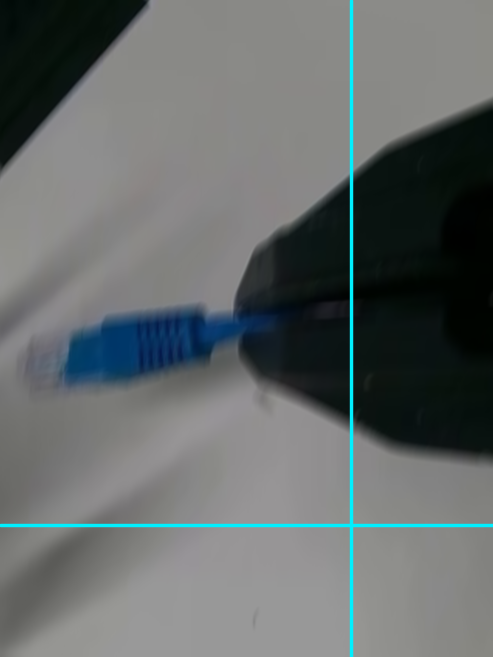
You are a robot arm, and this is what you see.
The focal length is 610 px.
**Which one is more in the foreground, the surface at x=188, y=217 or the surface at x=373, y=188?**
The surface at x=373, y=188

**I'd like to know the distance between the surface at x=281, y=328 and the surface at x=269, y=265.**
0.9 centimetres

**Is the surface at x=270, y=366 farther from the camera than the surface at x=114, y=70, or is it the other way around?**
The surface at x=114, y=70

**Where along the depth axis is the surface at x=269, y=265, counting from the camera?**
8.3 centimetres

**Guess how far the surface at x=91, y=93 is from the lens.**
22.9 centimetres

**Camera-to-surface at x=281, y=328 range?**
7.9 centimetres

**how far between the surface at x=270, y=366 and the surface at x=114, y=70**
18.2 centimetres

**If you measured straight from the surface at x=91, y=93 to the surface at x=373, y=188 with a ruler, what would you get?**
18.8 centimetres

